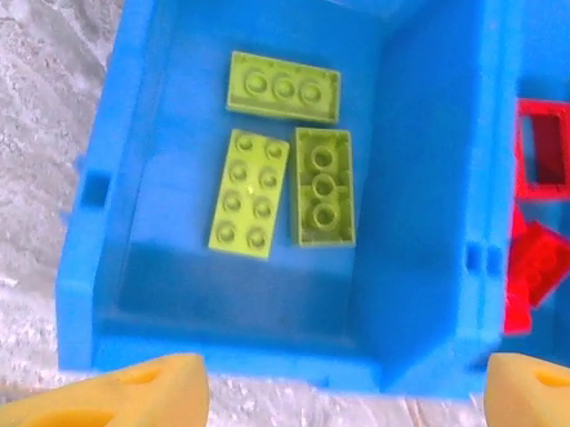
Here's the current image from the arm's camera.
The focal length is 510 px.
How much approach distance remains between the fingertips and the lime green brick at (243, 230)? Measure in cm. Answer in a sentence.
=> Only counting the approach direction, the lime green brick at (243, 230) is forward of the fingertip plane by 15.9 cm.
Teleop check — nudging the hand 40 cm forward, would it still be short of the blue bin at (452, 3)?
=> no
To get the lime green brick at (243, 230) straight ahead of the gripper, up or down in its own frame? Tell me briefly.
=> You'd move down.
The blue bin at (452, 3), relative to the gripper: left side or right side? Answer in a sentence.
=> To reach the blue bin at (452, 3), the hand has to go right.
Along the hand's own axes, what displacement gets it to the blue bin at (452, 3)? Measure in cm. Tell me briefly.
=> You'd move 5.2 cm right, 4.8 cm up and 19.5 cm forward.
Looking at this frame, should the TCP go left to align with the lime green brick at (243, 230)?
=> yes
